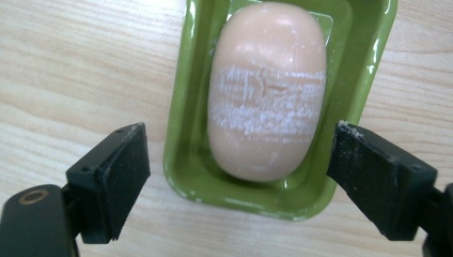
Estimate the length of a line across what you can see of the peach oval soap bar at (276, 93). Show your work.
Real size ~ 5.5 cm
Endpoints: (209, 85), (321, 99)
Size in the image = sqrt((321 - 209)**2 + (99 - 85)**2) = 113 px
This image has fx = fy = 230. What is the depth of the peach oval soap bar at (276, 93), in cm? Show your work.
Depth = focal length * real size / size in the image = 230 * 5.5 / 113 = 11.2 cm
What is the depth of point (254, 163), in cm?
11.8
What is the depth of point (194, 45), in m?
0.108
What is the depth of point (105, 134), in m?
0.155
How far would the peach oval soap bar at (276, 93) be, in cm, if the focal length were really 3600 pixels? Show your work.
Depth = focal length * real size / size in the image = 3600 * 5.5 / 113 = 175.2 cm
